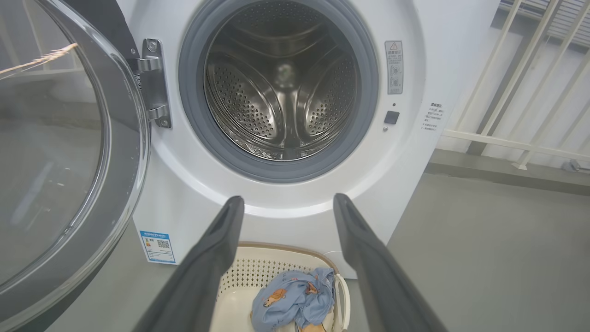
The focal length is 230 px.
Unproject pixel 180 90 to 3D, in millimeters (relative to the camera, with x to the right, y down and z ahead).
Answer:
(-173, -108, 348)

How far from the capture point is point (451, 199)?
0.993m

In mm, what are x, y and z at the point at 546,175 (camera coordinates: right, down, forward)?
(1375, 82, 1172)

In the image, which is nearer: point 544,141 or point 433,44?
point 433,44

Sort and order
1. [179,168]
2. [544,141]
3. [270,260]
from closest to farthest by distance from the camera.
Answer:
[179,168] < [270,260] < [544,141]

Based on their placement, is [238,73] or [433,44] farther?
[238,73]

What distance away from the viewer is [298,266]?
533 millimetres

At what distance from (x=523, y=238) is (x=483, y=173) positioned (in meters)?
0.491

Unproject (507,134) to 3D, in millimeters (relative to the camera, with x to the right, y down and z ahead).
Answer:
(1156, -140, 1193)

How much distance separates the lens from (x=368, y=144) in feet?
1.361

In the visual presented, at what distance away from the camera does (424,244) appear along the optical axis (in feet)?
2.444

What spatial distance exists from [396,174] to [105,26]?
46.5 cm

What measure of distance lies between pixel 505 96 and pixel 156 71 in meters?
1.491

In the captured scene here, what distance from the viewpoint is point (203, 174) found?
438 millimetres

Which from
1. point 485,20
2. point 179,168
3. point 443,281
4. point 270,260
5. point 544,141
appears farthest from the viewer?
point 544,141

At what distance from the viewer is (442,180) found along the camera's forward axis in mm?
1135

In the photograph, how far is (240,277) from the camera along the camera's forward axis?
0.542 m

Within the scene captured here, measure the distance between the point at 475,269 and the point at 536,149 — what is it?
95.7cm

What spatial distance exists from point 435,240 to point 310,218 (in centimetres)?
54.9

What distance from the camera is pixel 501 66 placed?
1.058m

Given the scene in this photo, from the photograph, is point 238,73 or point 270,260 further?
point 270,260

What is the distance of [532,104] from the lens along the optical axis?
108.2 cm

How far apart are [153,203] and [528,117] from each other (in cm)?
165.4
